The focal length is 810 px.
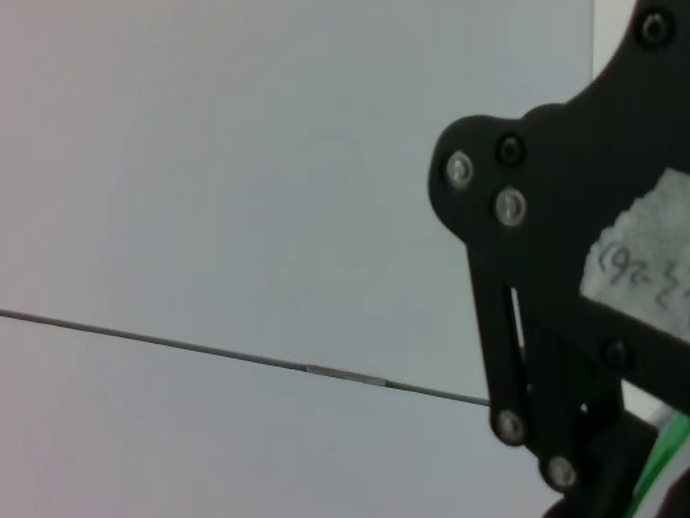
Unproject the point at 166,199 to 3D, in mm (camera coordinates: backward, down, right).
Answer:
(-451, -33, -100)

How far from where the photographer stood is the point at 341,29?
50.6 centimetres

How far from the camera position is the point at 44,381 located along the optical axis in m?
0.411

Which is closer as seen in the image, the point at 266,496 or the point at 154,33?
the point at 266,496

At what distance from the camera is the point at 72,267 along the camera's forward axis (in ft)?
1.414

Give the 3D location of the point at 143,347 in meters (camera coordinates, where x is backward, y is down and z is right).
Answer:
(-0.423, 0.046, -0.105)

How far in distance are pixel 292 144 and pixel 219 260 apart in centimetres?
8.4

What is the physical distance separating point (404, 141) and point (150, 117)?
0.490ft

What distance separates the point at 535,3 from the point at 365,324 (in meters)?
0.253

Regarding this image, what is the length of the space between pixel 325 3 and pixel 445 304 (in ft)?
0.681

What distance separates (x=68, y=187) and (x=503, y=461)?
10.97 inches

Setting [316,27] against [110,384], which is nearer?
[110,384]

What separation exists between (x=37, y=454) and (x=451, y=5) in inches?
14.33

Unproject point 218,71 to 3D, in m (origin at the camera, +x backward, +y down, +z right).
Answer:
(-0.482, -0.113, -0.076)

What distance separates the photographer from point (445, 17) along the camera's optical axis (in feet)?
1.712

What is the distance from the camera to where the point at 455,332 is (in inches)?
17.77

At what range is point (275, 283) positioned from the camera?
0.444 meters

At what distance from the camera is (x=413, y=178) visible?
0.478 meters

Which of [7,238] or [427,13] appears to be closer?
[7,238]

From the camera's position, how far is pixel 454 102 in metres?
0.500

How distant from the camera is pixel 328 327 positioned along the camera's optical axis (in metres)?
0.440
